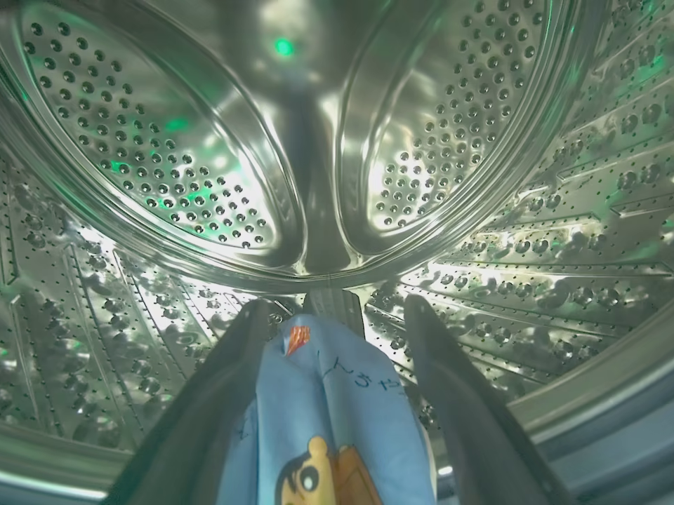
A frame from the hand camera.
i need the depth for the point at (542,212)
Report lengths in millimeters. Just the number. 309
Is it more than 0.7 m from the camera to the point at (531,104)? Nope
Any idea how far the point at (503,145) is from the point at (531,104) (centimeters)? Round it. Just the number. 4
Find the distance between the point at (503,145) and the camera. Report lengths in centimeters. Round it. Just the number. 34
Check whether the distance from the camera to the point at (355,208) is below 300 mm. Nope
